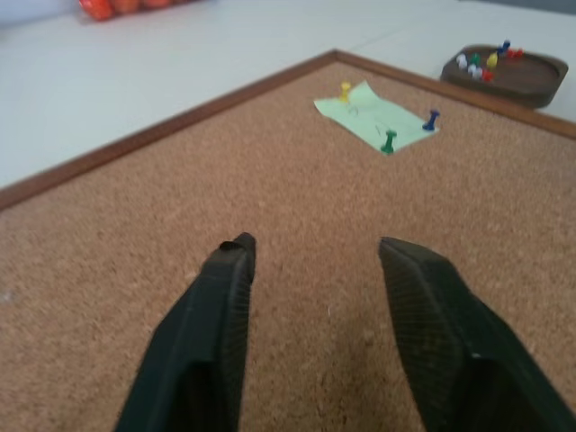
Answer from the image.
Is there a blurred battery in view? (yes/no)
No
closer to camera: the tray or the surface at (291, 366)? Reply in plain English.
It's the surface at (291, 366).
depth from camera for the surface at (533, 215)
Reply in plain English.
It's 0.171 m away.
